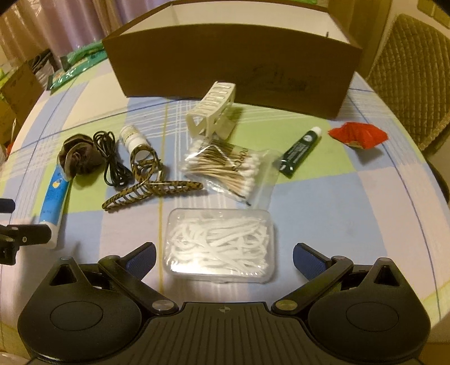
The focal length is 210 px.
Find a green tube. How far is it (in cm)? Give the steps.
Position in the image: (299, 152)
Edges: (292, 144), (308, 156)
Apparent span = √((308 - 292)² + (156 - 144)²) = 20 px
Physical span ≈ 2.1 cm
Depth = focal length × physical span / apparent span = 210 × 2.1 / 20 = 22.1 cm
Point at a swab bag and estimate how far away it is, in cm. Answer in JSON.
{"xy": [228, 171], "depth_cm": 19.6}
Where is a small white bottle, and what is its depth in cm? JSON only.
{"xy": [132, 139], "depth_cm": 21.9}
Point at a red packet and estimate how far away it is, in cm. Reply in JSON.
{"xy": [359, 135], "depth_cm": 19.9}
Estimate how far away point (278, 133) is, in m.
0.242
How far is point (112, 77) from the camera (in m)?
0.348
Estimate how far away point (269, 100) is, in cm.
25.4
